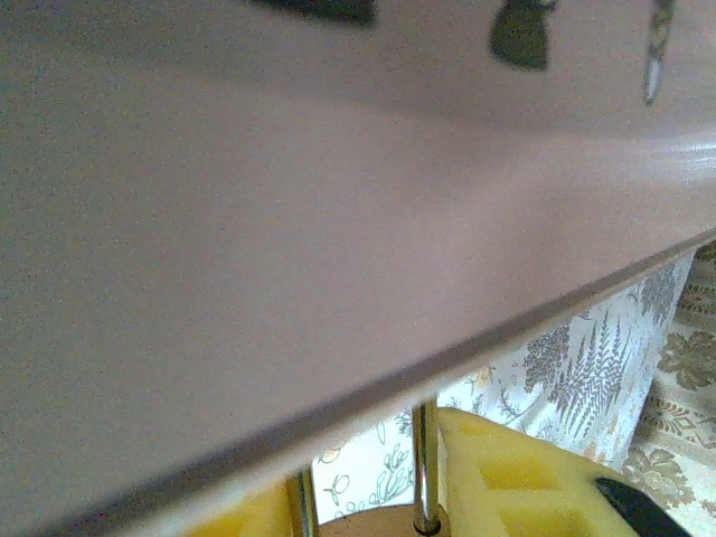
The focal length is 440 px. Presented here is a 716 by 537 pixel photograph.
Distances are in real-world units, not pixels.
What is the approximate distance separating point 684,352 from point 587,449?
24.2 cm

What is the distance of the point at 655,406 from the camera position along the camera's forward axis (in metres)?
0.497

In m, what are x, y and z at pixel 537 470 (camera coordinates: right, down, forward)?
(0.028, 0.032, 0.068)

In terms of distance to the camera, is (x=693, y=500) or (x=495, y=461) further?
(x=693, y=500)

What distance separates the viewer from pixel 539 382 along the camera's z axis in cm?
25.5

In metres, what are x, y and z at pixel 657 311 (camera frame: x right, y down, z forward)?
(0.282, 0.040, 0.412)

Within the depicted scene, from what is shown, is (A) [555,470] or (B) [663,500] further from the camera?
(B) [663,500]

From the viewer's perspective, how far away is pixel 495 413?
223 millimetres

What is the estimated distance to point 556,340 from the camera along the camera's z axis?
25.8 cm

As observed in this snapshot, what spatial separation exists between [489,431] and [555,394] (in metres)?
0.229

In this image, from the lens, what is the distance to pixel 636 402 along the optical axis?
0.433 metres

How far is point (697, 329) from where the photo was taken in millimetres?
496

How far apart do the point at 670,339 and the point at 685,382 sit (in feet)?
0.164

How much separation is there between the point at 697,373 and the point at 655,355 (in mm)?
84

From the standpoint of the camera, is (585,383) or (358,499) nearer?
(358,499)

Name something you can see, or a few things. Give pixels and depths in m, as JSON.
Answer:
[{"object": "shackle", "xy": [424, 459], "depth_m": 0.081}]

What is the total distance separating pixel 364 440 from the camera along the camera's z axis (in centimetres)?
15.6

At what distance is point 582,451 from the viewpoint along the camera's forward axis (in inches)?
13.53
